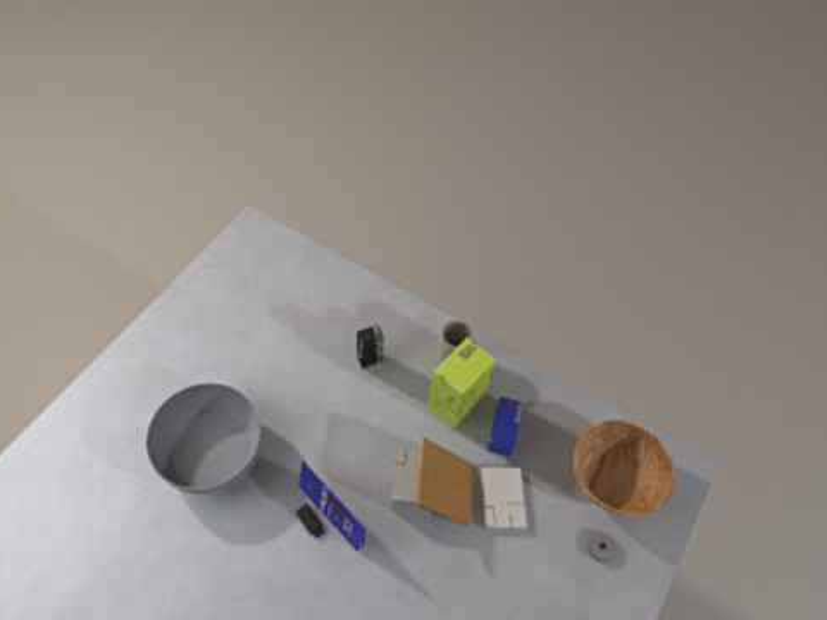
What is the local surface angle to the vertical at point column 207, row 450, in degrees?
90
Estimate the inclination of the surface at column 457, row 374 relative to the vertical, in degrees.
89
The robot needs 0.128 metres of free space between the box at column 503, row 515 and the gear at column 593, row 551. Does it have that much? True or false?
false
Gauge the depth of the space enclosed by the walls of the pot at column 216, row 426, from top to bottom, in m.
0.062
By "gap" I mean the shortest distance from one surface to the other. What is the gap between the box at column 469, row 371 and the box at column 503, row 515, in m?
0.074
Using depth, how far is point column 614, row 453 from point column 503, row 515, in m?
0.198
